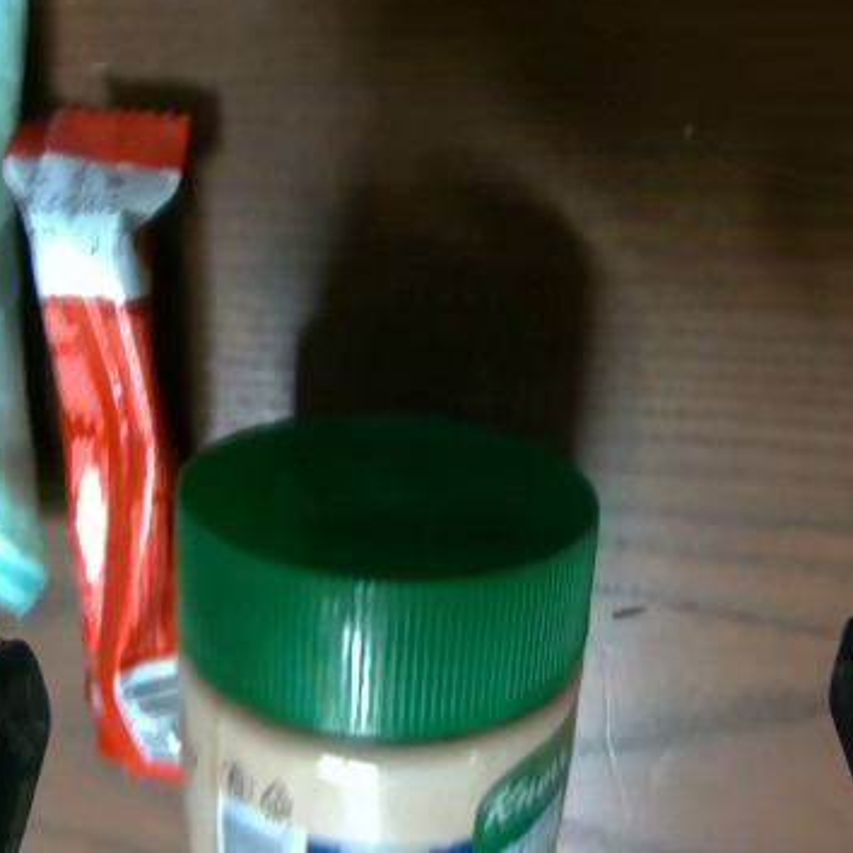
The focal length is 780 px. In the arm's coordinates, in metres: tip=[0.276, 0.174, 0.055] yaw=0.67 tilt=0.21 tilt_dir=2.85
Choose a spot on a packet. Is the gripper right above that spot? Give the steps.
Packet: pixel (95, 167)
Going straight down, the gripper lands at: (423, 689)
Offset right in the image: about -0.062 m
Offset up in the image: about 0.065 m
Image right, in the arm's axes = (cos(yaw), sin(yaw)) = (cos(0.67), sin(0.67)) = (0.784, 0.621)
Image up, in the arm's axes = (-sin(yaw), cos(yaw)) = (-0.621, 0.784)
Move = offset right * image right + offset up * image up = -0.062 * (0.784, 0.621) + 0.065 * (-0.621, 0.784) = (-0.089, 0.012) m
Target = tip + move = (0.276, 0.174) + (-0.089, 0.012) = (0.187, 0.186) m
Length of the move = sqrt((-0.089)^2 + 0.012^2) = 0.090 m
Lined up (within 0.02 m)? 0.090 >= 0.02, so no
